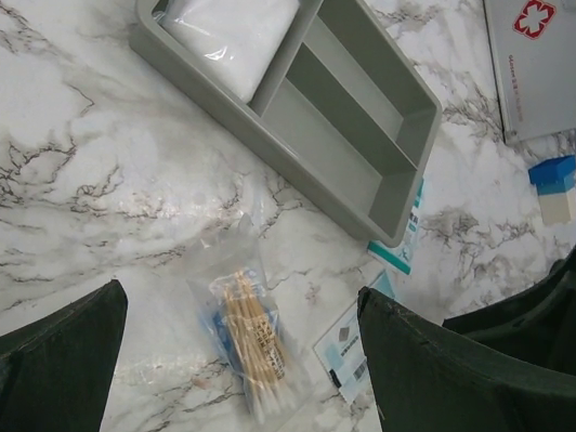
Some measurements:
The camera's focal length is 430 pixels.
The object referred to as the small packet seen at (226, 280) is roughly 12.9cm long.
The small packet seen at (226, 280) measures 4.4cm across.
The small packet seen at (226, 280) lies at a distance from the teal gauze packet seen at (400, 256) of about 18.0cm.
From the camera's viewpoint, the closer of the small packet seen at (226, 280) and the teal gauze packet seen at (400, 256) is the small packet.
